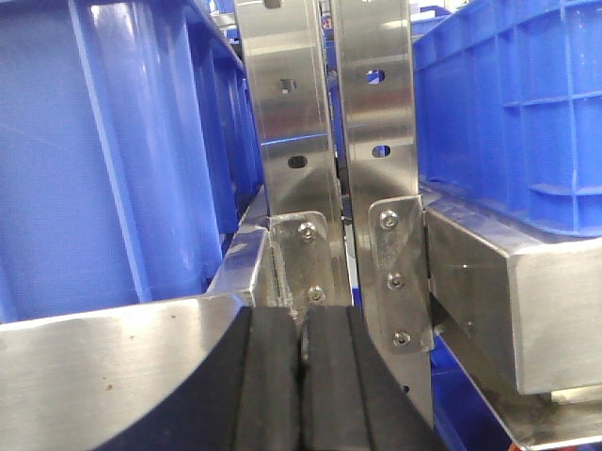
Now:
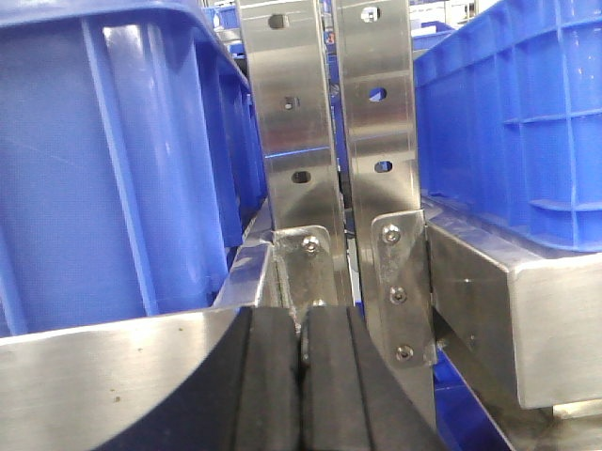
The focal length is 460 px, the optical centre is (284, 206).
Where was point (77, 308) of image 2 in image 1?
[69, 296]
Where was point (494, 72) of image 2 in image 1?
[494, 54]
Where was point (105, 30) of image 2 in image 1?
[93, 8]
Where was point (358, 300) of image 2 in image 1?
[355, 286]
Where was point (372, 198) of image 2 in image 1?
[370, 184]
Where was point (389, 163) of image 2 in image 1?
[387, 148]
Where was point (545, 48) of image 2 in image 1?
[547, 28]
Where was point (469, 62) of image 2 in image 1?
[469, 44]
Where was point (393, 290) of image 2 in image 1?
[390, 276]
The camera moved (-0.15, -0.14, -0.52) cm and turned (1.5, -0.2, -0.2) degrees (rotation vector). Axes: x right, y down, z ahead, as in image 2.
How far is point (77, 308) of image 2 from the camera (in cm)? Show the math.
Same point in image 1: (69, 296)
Lens distortion: small
Corrected for the turn = (69, 296) rotated by (-1.5, 0.2, 0.2) degrees = (69, 308)
Shift in x = 69 − 77 = -8 px, too small to triangulate
Depth by eye ≈ 23.0 cm
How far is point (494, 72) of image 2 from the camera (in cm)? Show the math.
Same point in image 1: (494, 54)
Lens distortion: small
Corrected for the turn = (494, 54) rotated by (-1.5, 0.2, 0.2) degrees = (495, 68)
Shift in y = 68 − 72 = -4 px, too small to triangulate
Depth by eye ≈ 32.7 cm
